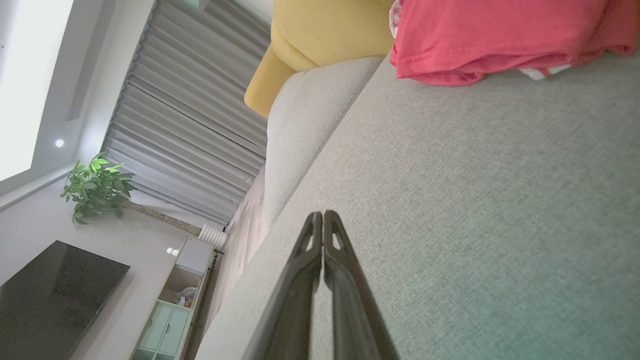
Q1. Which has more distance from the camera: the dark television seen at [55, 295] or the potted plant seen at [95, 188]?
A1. the potted plant

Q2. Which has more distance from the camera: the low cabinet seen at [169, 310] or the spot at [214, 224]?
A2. the spot at [214, 224]

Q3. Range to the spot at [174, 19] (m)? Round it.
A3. 2.88 m

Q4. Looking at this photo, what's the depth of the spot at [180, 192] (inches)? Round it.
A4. 149 in

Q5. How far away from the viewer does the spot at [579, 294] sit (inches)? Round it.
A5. 4 in

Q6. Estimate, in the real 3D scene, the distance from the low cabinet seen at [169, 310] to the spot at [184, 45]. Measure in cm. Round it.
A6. 305 cm

